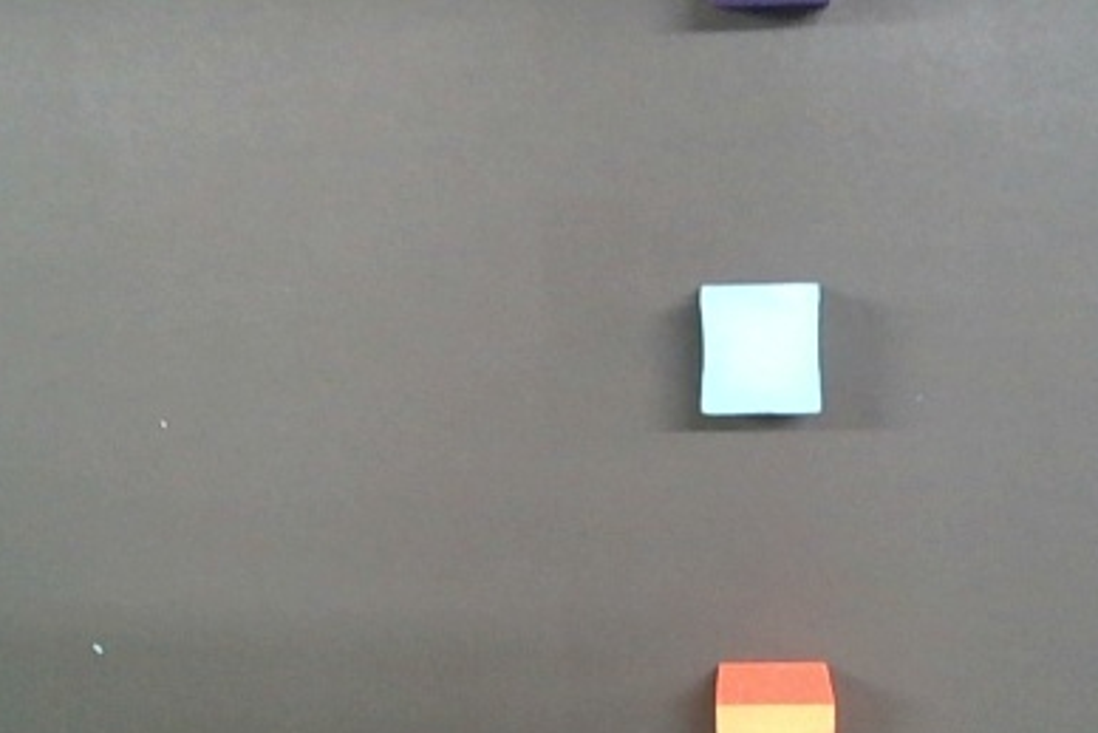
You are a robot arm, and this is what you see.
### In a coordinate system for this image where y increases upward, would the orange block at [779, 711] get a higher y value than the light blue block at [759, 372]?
no

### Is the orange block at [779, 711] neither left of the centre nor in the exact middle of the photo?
yes

